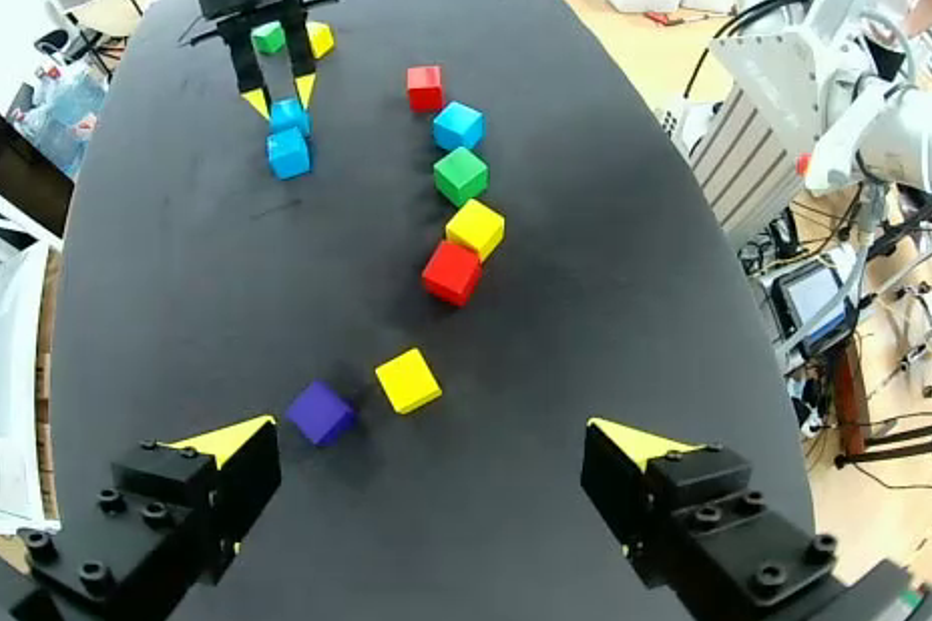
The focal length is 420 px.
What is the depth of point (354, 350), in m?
0.297
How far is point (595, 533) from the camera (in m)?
0.227
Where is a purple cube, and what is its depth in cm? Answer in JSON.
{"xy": [318, 410], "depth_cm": 25.4}
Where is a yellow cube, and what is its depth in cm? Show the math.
Pixel: (406, 380)
Edges: (394, 357), (421, 407)
Size in pixels = √((421 − 394)² + (407 − 357)²) = 57 px
Physical size ≈ 3.6 cm
Depth = focal length × physical size / size in pixels = 420 × 3.6 / 57 = 26.5 cm
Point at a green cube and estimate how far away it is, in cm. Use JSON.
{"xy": [460, 171], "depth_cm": 31.3}
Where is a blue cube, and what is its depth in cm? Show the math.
Pixel: (460, 125)
Edges: (432, 126), (483, 126)
Size in pixels = 483 − 432 = 51 px
Physical size ≈ 4.2 cm
Depth = focal length × physical size / size in pixels = 420 × 4.2 / 51 = 34.6 cm
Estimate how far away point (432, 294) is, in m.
0.309
